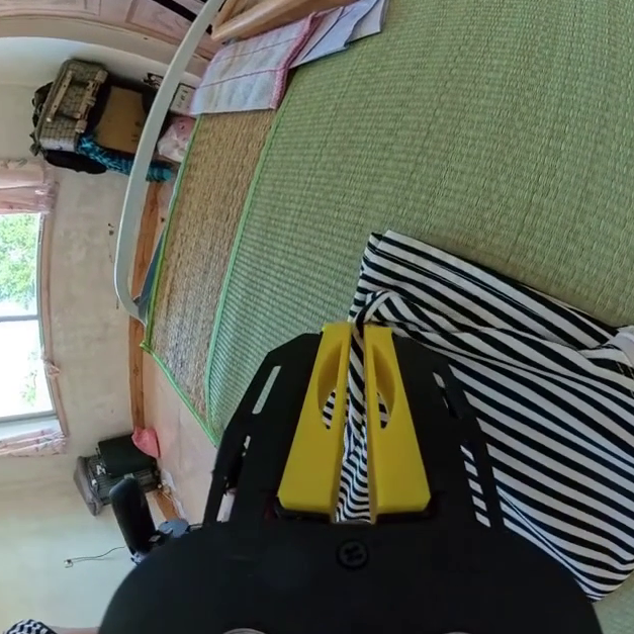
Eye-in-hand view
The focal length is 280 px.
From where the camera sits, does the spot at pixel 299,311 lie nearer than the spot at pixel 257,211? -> yes
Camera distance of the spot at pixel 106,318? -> From the viewpoint of this photo, the spot at pixel 106,318 is 2.728 m away.
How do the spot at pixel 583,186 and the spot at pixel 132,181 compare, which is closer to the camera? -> In the comparison between the spot at pixel 583,186 and the spot at pixel 132,181, the closer to the camera is the spot at pixel 583,186.
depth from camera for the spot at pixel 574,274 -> In this image, the depth of the spot at pixel 574,274 is roughly 0.161 m.
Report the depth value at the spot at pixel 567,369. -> The camera is separated from the spot at pixel 567,369 by 0.146 m.
